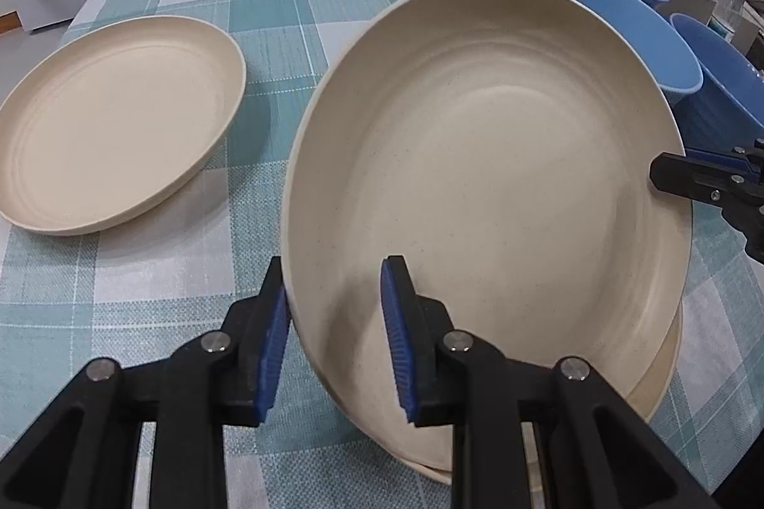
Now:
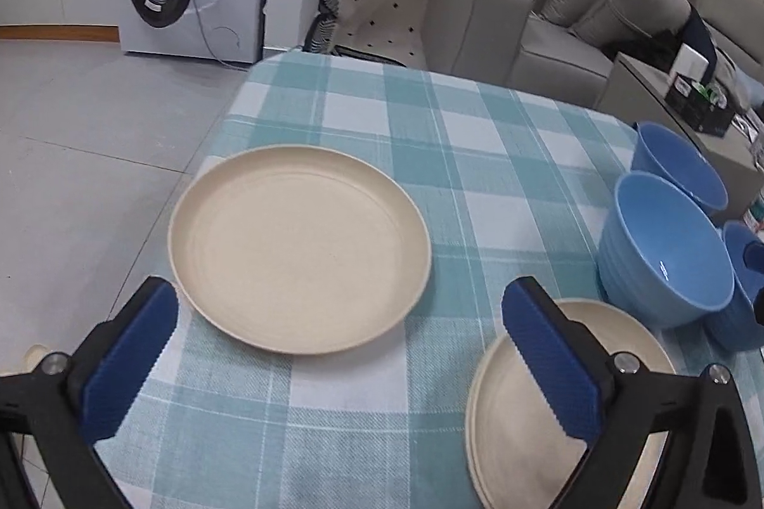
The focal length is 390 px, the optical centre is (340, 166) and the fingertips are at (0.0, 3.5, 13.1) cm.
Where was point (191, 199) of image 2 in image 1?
[8, 112]
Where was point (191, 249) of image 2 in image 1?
[12, 159]
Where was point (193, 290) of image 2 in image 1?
[2, 199]
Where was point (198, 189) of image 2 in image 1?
[15, 100]
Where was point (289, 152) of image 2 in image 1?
[107, 34]
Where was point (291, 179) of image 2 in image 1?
[112, 59]
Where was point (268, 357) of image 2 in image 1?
[75, 245]
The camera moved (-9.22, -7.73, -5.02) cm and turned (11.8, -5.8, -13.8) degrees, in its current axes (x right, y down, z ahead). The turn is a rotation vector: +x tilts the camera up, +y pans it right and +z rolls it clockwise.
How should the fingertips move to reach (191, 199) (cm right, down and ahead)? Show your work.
In image 1: (8, 112)
Lens distortion: too large to triangulate
Depth by eye ≈ 29.3 cm
Right of the camera ≈ -11.9 cm
Down from the camera ≈ 2.6 cm
Offset = (right, down, depth) - fingertips = (-11.9, 2.6, 29.3) - (0.0, 3.5, 13.1) = (-11.9, -0.9, 16.2) cm
Would the fingertips close on that exact spot? no
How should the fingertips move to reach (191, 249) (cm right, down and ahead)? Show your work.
In image 1: (12, 159)
Lens distortion: too large to triangulate
Depth by eye ≈ 27.4 cm
Right of the camera ≈ -11.2 cm
Down from the camera ≈ 6.2 cm
Offset = (right, down, depth) - fingertips = (-11.2, 6.2, 27.4) - (0.0, 3.5, 13.1) = (-11.2, 2.7, 14.3) cm
Would the fingertips close on that exact spot? no
